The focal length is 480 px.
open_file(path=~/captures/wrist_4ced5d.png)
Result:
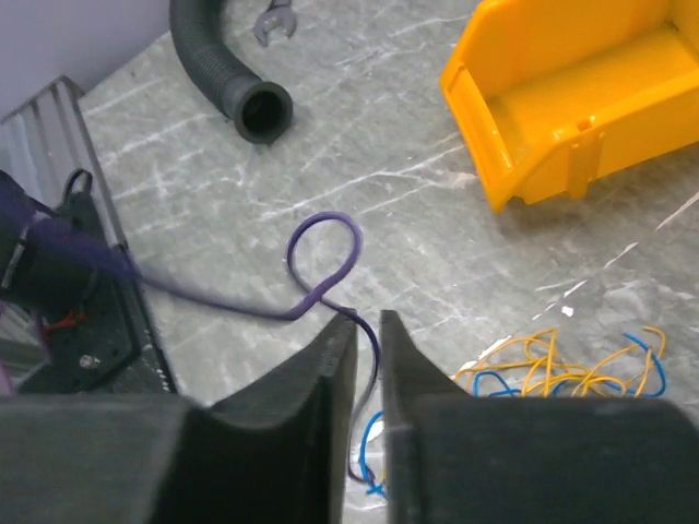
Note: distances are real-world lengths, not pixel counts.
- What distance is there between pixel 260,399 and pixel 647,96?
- about 253 mm
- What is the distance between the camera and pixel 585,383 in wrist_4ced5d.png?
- about 264 mm
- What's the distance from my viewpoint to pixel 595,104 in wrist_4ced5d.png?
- about 324 mm
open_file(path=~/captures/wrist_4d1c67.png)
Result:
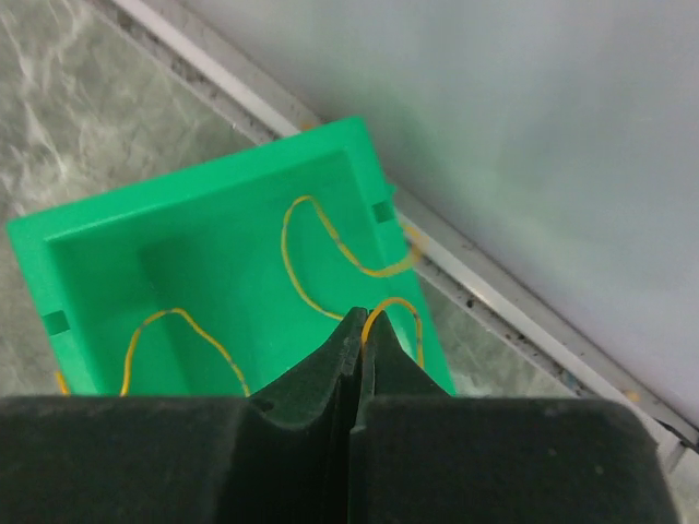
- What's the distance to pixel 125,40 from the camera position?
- about 235 mm
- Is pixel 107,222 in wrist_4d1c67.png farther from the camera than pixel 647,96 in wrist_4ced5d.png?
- no
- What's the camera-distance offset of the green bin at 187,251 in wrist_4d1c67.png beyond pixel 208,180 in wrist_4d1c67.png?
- about 73 mm
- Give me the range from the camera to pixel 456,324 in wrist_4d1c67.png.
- about 251 mm
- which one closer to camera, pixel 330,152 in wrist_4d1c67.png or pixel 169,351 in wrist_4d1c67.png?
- pixel 330,152 in wrist_4d1c67.png
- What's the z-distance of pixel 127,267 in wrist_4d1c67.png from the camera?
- about 212 mm
